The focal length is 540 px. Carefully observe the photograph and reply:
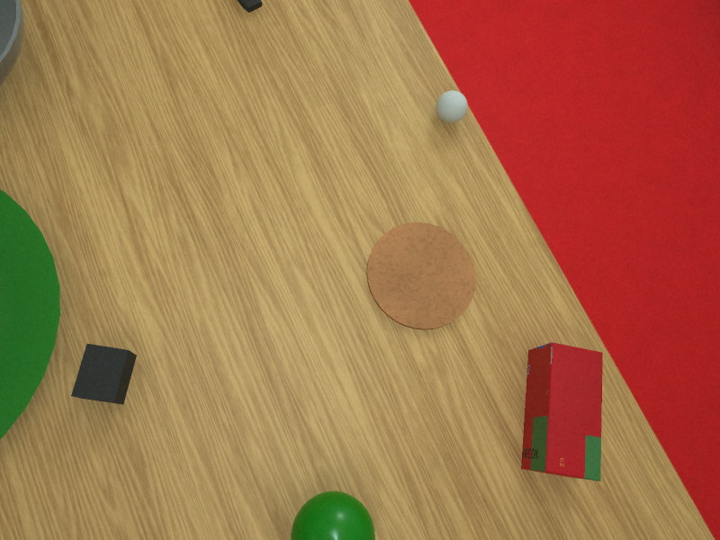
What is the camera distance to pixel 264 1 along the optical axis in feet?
1.700

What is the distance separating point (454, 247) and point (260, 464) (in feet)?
0.773

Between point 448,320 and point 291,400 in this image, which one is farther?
point 448,320

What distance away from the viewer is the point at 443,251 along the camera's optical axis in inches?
18.24

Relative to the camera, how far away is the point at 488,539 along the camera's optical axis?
1.322ft

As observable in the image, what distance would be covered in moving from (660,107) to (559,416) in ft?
4.839

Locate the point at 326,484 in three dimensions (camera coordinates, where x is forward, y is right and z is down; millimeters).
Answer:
(397, -25, 159)

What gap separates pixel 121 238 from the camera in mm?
429

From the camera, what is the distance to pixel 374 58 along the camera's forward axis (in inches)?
20.37

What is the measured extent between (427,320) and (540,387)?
101 mm

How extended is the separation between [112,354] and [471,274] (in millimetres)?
287

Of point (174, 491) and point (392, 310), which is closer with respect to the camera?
point (174, 491)

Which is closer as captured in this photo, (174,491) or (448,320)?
(174,491)

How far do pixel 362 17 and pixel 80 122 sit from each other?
279 millimetres

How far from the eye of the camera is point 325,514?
0.345 m

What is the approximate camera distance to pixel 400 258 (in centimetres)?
45.5

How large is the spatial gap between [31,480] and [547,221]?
126.1 centimetres

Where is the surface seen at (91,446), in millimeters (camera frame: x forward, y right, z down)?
(381, -191, 125)

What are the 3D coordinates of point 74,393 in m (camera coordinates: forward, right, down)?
(0.367, -0.195, 0.084)

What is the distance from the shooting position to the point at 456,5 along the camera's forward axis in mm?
1547

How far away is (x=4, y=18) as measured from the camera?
450 millimetres
